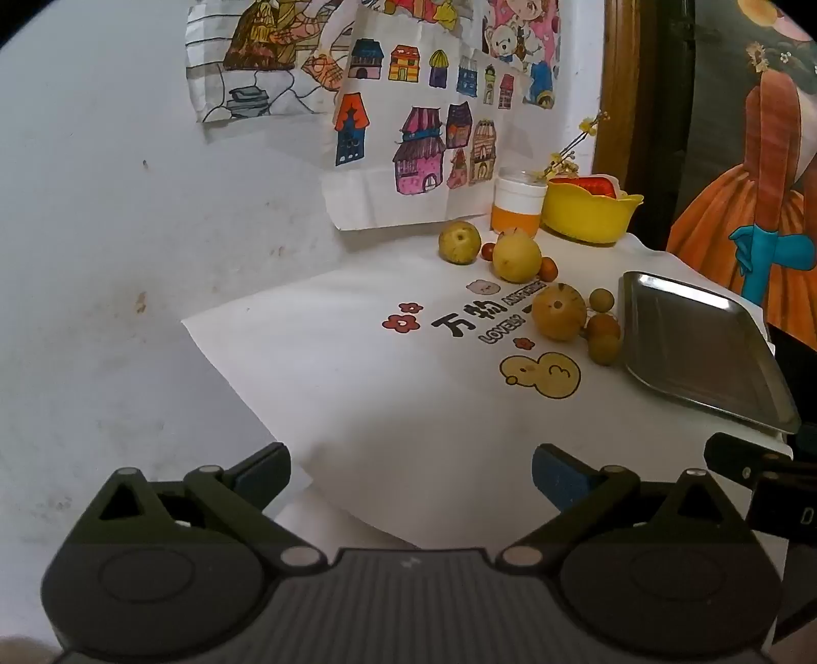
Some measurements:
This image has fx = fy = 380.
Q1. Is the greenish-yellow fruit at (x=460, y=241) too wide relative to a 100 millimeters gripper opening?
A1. No

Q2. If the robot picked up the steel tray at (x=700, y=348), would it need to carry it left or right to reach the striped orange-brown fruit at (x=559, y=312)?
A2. Left

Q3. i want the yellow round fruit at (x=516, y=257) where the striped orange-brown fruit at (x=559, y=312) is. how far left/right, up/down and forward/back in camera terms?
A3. 11 millimeters right; 70 millimeters down; 91 millimeters back

